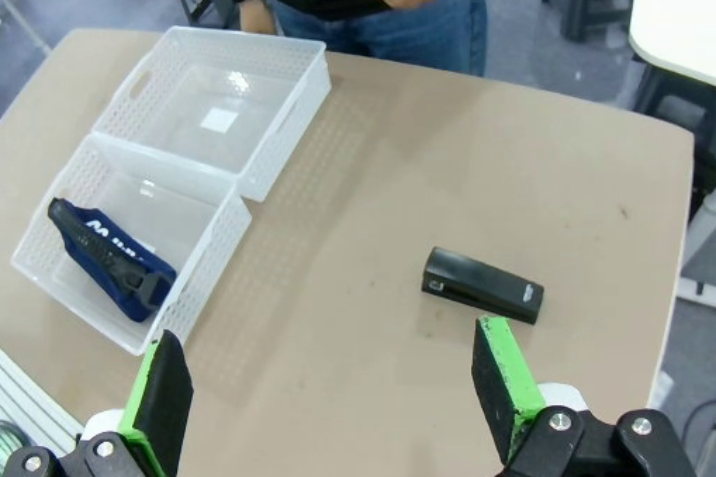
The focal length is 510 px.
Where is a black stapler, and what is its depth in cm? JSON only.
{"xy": [456, 276], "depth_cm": 45.7}
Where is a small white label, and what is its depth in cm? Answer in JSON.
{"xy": [218, 120], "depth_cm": 68.2}
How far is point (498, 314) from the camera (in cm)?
47.7
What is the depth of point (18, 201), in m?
0.709
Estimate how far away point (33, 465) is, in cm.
8.4
